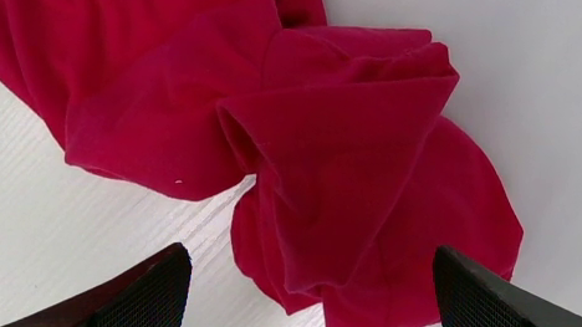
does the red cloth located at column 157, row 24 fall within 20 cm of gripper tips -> Yes.
